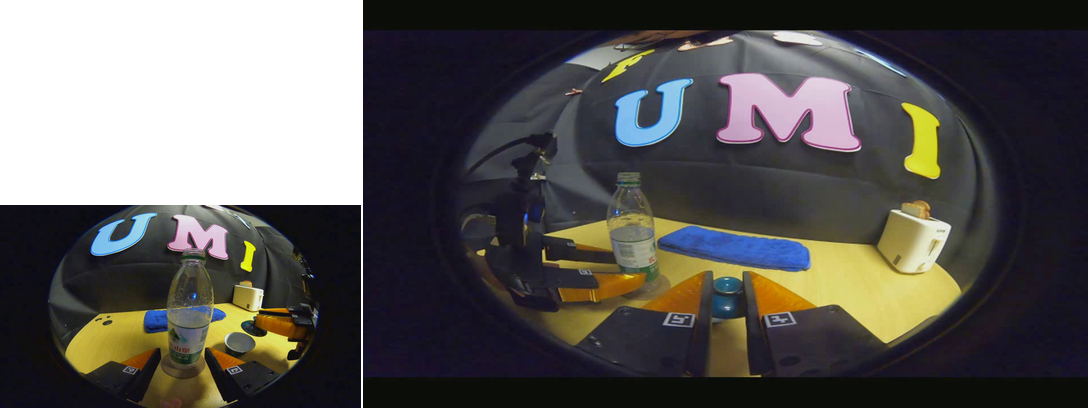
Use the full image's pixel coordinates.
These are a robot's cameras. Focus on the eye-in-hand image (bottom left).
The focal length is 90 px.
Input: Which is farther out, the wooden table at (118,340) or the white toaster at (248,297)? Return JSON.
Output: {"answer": "white toaster"}
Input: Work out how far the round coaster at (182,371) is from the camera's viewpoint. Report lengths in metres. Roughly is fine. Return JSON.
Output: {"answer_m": 0.13}
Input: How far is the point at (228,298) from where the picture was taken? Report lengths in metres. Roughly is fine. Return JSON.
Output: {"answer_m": 0.55}
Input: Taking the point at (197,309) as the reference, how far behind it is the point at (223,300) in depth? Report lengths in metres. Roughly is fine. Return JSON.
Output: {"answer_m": 0.45}
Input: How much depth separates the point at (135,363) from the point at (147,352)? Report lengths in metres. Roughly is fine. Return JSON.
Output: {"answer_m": 0.04}
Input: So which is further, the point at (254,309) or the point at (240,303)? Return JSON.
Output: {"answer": "point at (240,303)"}
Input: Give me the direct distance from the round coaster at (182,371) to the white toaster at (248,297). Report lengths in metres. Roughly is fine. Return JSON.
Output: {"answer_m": 0.53}
